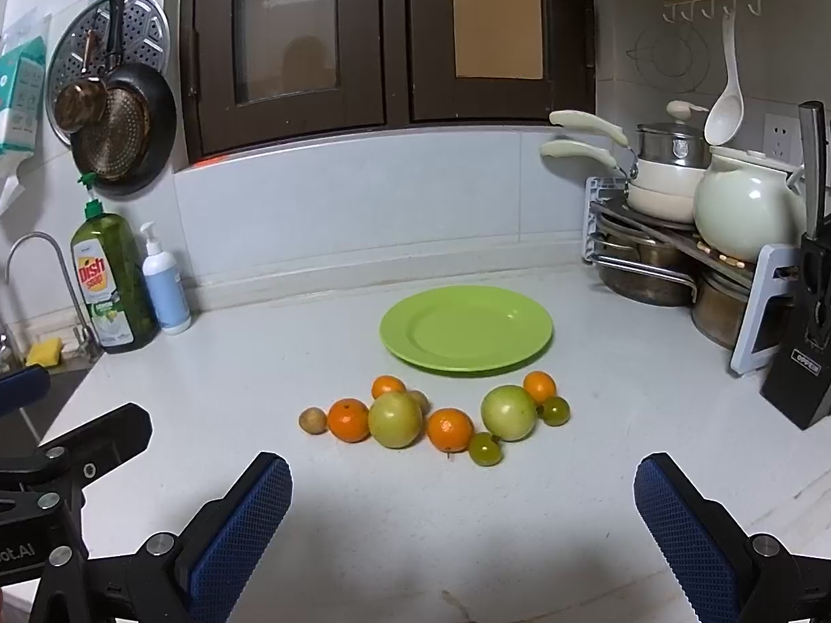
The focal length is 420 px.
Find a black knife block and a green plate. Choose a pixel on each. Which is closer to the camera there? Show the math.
Black knife block: pixel (820, 367), depth ≈ 32.1 cm
Green plate: pixel (444, 327), depth ≈ 55.8 cm
Compare the depths: 32.1 < 55.8
Answer: black knife block
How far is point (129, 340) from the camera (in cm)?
51.2
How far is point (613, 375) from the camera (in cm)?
46.2
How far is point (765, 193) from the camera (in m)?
0.36
